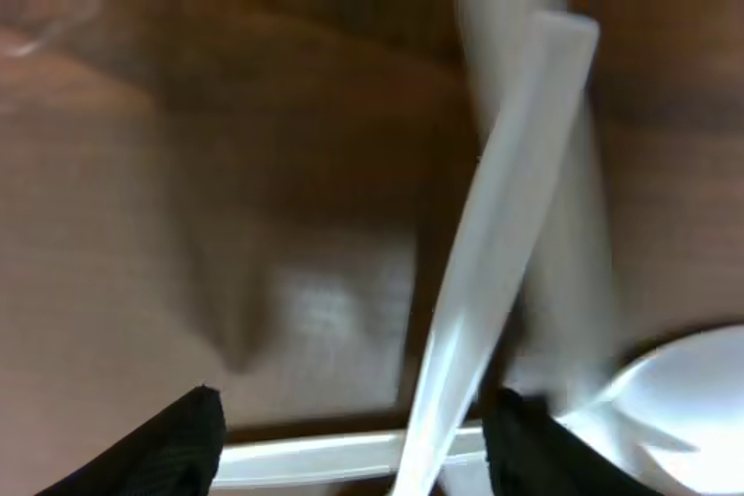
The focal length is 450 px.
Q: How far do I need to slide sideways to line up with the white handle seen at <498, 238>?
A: For the white handle seen at <498, 238>: 28 millimeters to the right.
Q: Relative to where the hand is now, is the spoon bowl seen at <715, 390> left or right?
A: Easy: right.
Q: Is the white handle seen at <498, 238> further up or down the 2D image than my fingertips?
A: In the 2D image, the white handle seen at <498, 238> appears further up.
